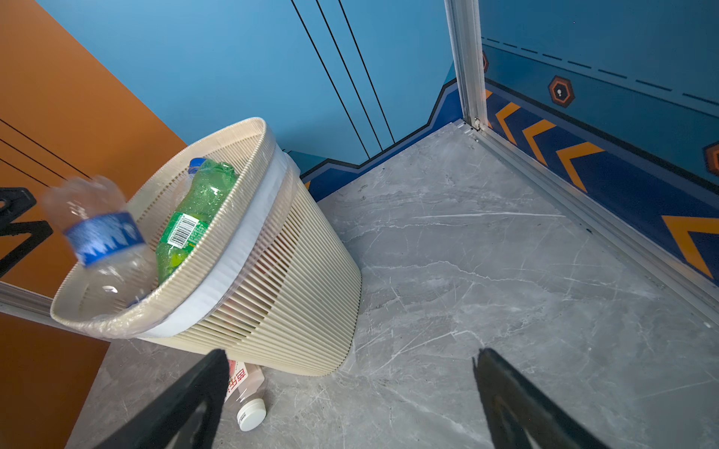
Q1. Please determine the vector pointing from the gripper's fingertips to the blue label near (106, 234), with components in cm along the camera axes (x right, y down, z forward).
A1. -25.8, -3.3, 17.3

